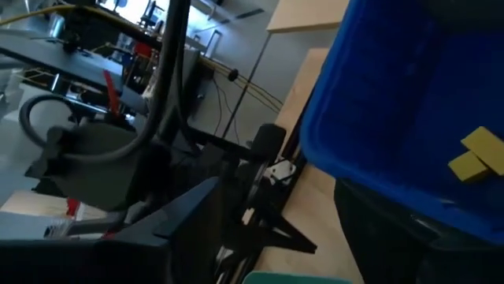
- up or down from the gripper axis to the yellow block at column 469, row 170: down
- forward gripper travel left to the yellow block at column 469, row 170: 0.20m
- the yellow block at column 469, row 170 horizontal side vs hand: right
